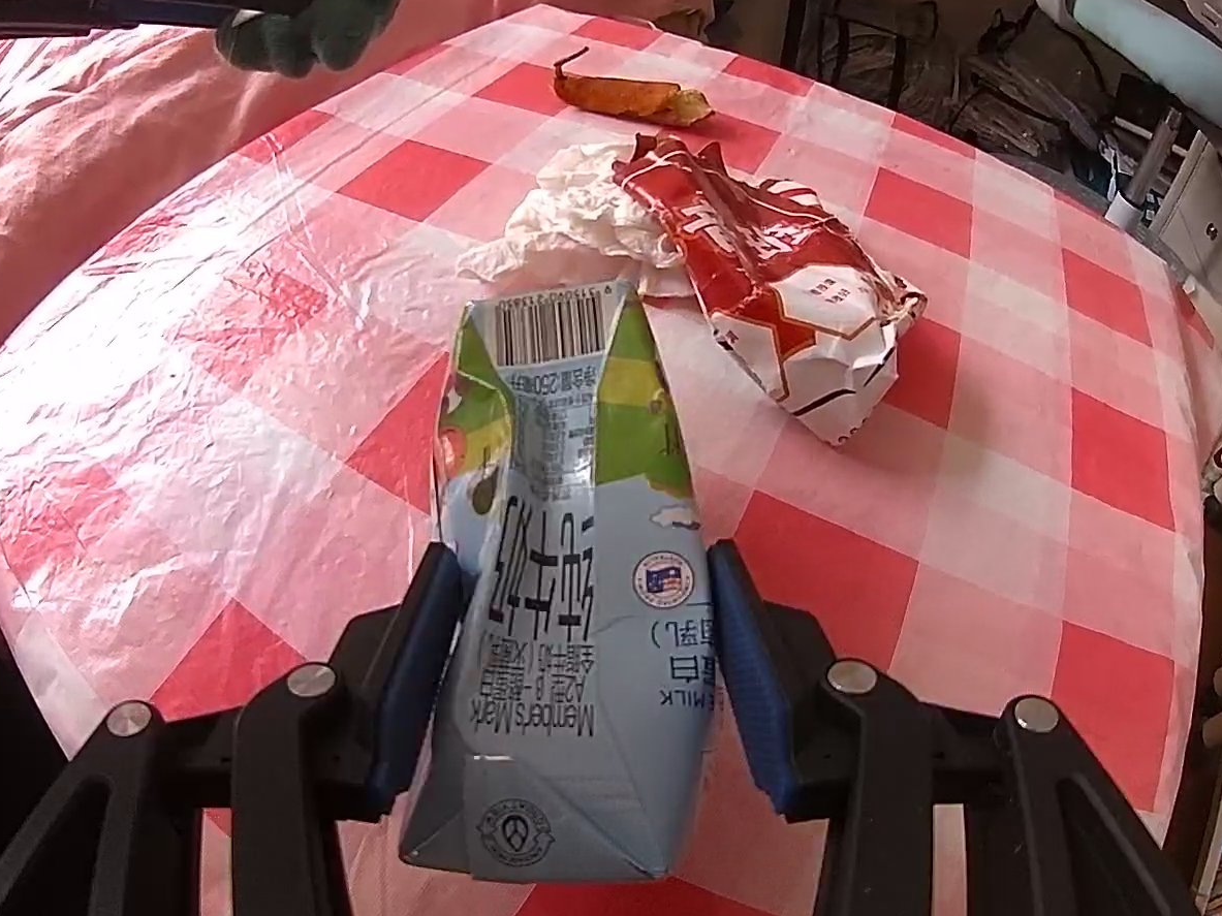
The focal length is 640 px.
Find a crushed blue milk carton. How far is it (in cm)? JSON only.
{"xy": [572, 569], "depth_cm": 10.3}
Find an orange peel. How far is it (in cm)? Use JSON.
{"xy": [629, 94], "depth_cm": 30.5}
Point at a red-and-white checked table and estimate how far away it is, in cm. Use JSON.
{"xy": [1047, 435], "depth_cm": 19.1}
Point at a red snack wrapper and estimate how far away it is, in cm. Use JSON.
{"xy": [779, 270], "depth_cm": 20.0}
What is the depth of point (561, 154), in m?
0.255
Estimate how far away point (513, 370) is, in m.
0.135
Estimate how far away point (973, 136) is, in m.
1.053
